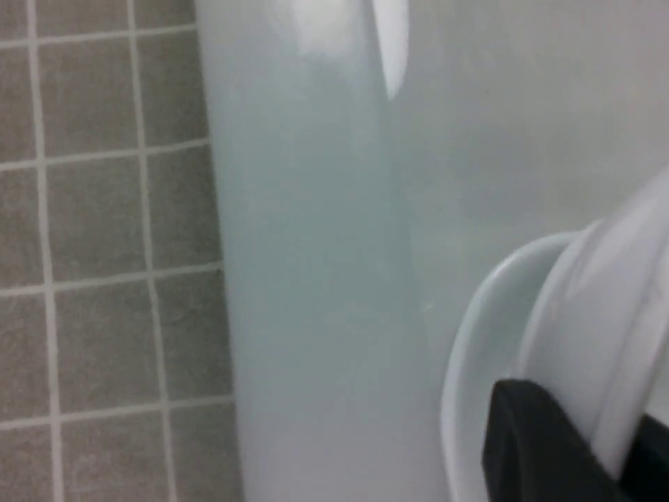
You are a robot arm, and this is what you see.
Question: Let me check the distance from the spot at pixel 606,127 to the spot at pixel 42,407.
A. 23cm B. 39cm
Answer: A.

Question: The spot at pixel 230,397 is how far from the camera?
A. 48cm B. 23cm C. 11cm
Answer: B.

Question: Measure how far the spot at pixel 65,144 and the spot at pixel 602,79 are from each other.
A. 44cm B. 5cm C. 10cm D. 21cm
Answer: D.

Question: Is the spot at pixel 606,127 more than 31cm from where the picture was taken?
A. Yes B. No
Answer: B.

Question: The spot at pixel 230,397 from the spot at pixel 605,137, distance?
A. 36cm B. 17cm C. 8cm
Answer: B.

